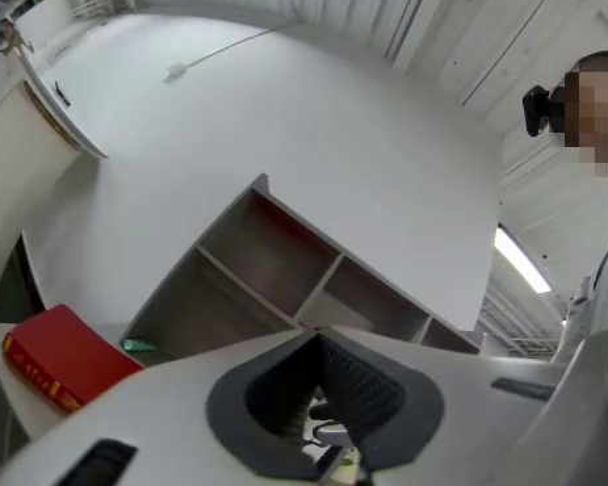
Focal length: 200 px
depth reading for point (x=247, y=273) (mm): 559
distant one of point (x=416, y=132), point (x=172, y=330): point (x=416, y=132)
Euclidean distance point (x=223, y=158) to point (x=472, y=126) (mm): 1576
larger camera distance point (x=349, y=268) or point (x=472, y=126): point (x=472, y=126)
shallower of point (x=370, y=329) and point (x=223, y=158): point (x=370, y=329)
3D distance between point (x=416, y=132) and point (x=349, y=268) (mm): 845
